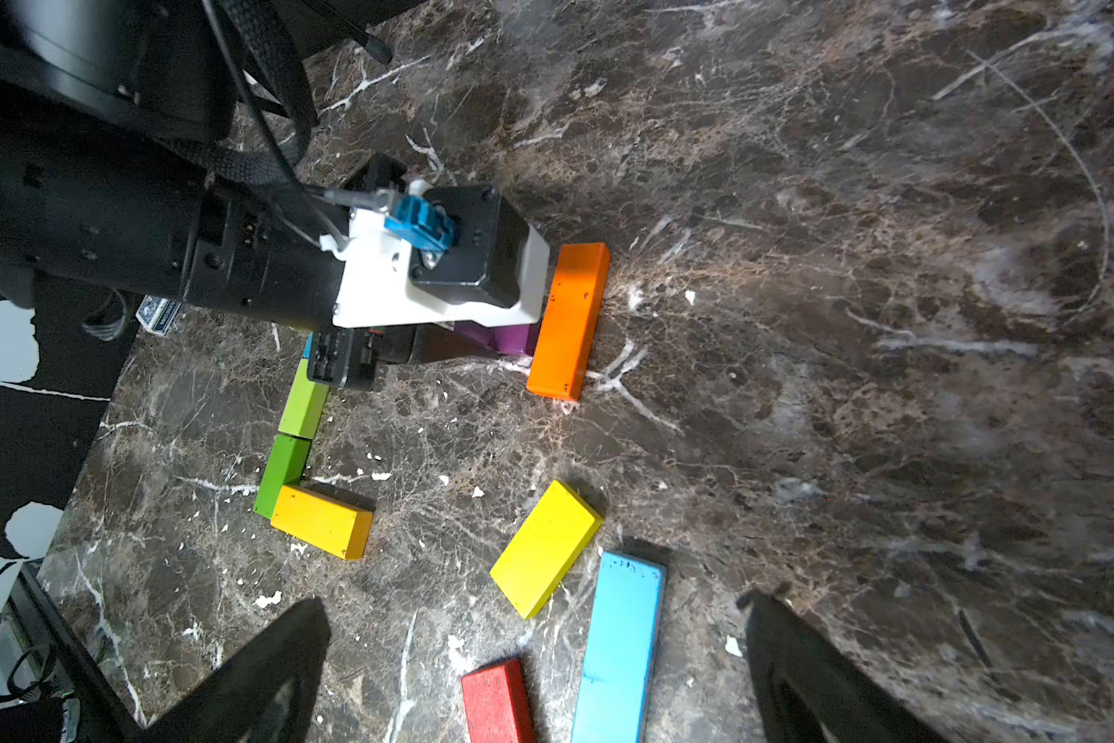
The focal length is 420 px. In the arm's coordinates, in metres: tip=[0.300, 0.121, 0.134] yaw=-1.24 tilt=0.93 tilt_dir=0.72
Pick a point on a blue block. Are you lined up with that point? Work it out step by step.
Blue block: pixel (621, 643)
Where the gripper would land if it went straight down: (643, 589)
Error right in the image ~ -0.012 m
Error up in the image ~ -0.021 m
Image right, in the arm's axes = (cos(yaw), sin(yaw)) = (cos(-1.24), sin(-1.24)) = (0.325, -0.946)
Image up, in the arm's axes = (-sin(yaw), cos(yaw)) = (0.946, 0.325)
Move = error right * image right + error up * image up = -0.012 * (0.325, -0.946) + (-0.021) * (0.946, 0.325) = (-0.024, 0.005) m
Target = tip + move = (0.300, 0.121) + (-0.024, 0.005) = (0.276, 0.126) m
Length of the move = sqrt((-0.024)**2 + 0.005**2) = 0.025 m
Lined up (within 0.02 m)? 0.025 >= 0.02, so no
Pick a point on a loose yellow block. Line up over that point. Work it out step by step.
Loose yellow block: pixel (543, 549)
Where the gripper would land if it went straight down: (643, 589)
Error right in the image ~ -0.050 m
Error up in the image ~ 0.015 m
Image right, in the arm's axes = (cos(yaw), sin(yaw)) = (cos(-1.24), sin(-1.24)) = (0.325, -0.946)
Image up, in the arm's axes = (-sin(yaw), cos(yaw)) = (0.946, 0.325)
Move = error right * image right + error up * image up = -0.050 * (0.325, -0.946) + 0.015 * (0.946, 0.325) = (-0.002, 0.052) m
Target = tip + move = (0.300, 0.121) + (-0.002, 0.052) = (0.298, 0.173) m
Length of the move = sqrt((-0.002)**2 + 0.052**2) = 0.052 m
Lined up to begin with (within 0.02 m)? 0.052 >= 0.02, so no
